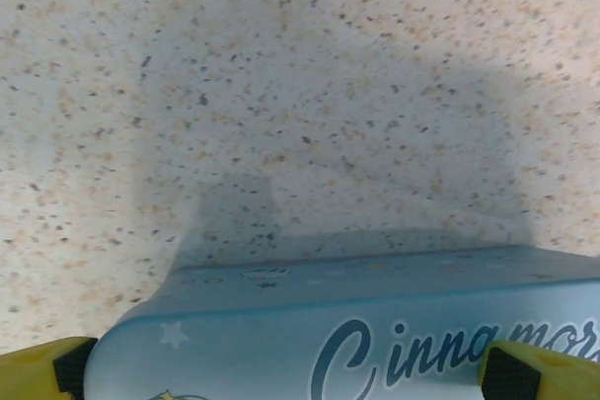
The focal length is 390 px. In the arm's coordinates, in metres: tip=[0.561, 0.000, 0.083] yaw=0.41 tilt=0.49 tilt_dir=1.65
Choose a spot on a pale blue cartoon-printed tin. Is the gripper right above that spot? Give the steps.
Pale blue cartoon-printed tin: pixel (348, 357)
Spot straight below the gripper: (289, 359)
Error right in the picture ≈ 0.013 m
Error up in the picture ≈ 0.003 m
Picture right, in the arm's axes = (cos(yaw), sin(yaw)) = (cos(0.41), sin(0.41)) = (0.917, 0.399)
Picture up, in the arm's axes = (-sin(yaw), cos(yaw)) = (-0.399, 0.917)
Move = error right * picture right + error up * picture up = 0.013 * (0.917, 0.399) + 0.003 * (-0.399, 0.917) = (0.011, 0.008) m
Target = tip + move = (0.561, 0.000) + (0.011, 0.008) = (0.572, 0.008) m
Distance to move = sqrt(0.011^2 + 0.008^2) = 0.014 m
Lined up (within 0.02 m)? 0.014 < 0.02, so yes
